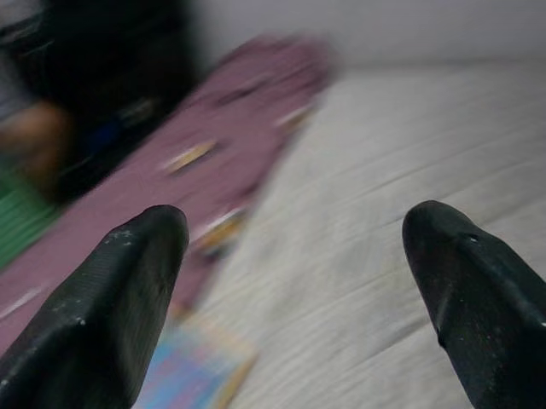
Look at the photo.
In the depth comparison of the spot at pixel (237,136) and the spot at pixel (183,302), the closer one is the spot at pixel (183,302).
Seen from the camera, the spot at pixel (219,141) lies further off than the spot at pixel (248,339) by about 18.1 inches.
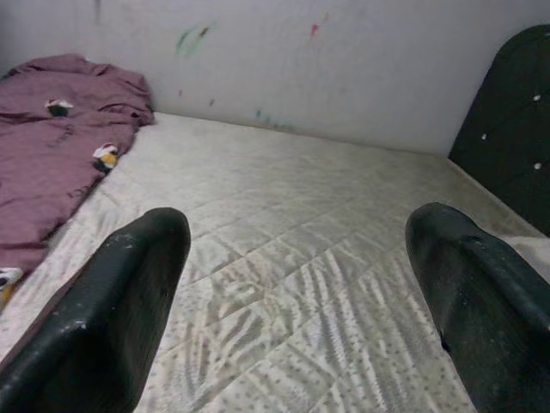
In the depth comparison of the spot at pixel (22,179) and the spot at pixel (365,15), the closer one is the spot at pixel (22,179).
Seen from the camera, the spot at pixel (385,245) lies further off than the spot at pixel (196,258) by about 6.6 inches.
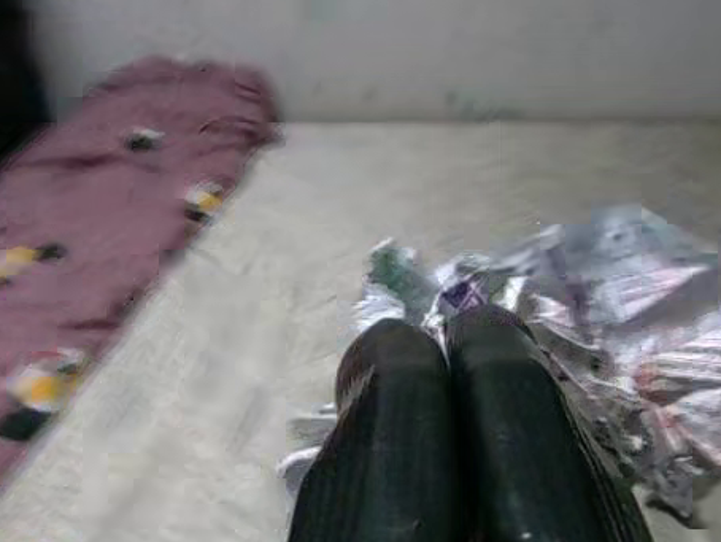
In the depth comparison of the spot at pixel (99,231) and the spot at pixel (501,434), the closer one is the spot at pixel (501,434).
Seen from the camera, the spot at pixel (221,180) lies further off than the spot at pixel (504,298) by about 41.5 inches.
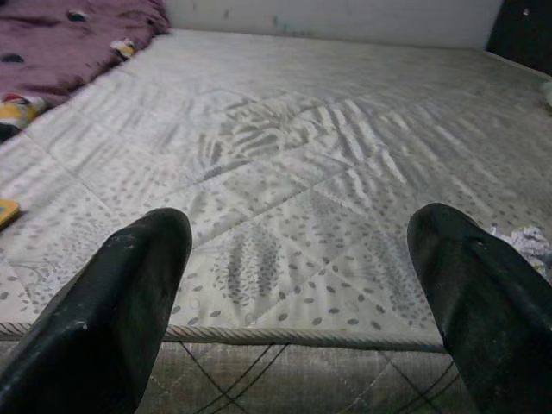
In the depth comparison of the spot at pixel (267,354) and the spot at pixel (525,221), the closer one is the spot at pixel (267,354).
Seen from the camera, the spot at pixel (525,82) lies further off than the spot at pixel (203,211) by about 24.6 inches.
